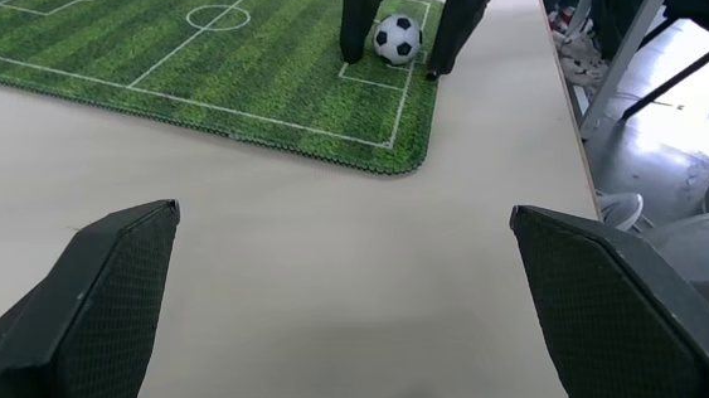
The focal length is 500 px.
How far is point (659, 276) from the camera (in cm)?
6.8
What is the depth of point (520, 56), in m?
0.266
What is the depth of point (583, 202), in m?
0.174
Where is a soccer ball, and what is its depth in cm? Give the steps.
Pixel: (399, 35)
Opposite edges: (380, 57), (416, 21)
Size in the image = sqrt((416 - 380)**2 + (57 - 21)**2) = 51 px
Real size ~ 2.3 cm
Depth = focal length * real size / size in the image = 500 * 2.3 / 51 = 22.5 cm
